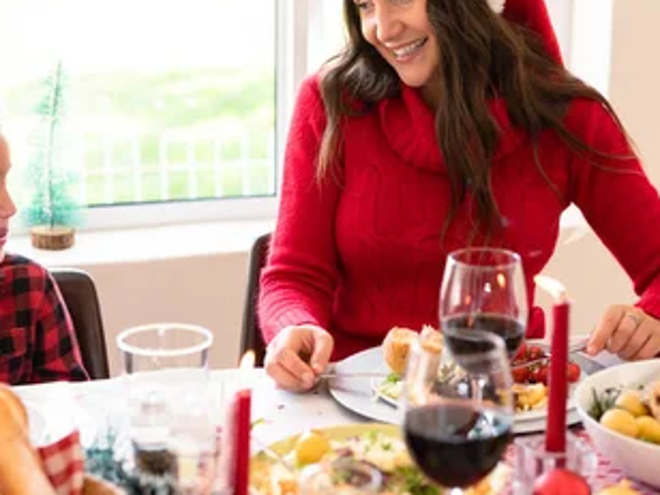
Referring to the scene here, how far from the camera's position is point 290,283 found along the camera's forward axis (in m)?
2.18

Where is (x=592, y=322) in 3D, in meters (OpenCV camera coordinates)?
(0.61, 0.17, 3.38)

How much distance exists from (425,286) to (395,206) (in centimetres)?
13

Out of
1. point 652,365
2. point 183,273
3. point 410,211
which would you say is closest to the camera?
point 652,365

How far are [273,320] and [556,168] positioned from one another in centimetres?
52

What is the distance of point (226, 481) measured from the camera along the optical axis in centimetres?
131

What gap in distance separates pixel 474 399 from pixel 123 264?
182cm

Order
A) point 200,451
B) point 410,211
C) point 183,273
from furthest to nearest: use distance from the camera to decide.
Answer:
point 183,273 → point 410,211 → point 200,451

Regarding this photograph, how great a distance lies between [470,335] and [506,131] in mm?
828

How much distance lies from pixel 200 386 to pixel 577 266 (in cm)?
210

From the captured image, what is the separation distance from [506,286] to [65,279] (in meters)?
0.94

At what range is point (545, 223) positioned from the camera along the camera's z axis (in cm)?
226

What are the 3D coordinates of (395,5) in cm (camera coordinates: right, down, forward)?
(10, -37, 223)

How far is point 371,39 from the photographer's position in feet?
7.30

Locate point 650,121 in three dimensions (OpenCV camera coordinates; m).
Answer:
(0.72, -0.29, 3.30)

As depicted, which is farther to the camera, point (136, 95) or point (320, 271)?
point (136, 95)

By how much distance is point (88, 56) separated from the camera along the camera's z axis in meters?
3.18

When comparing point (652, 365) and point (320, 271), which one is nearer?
point (652, 365)

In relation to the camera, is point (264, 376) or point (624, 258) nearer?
point (264, 376)

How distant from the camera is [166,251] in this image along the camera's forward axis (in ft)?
9.94

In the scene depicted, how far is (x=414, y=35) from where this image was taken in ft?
7.29

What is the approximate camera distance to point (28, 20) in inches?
122

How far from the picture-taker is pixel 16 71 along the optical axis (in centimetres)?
313
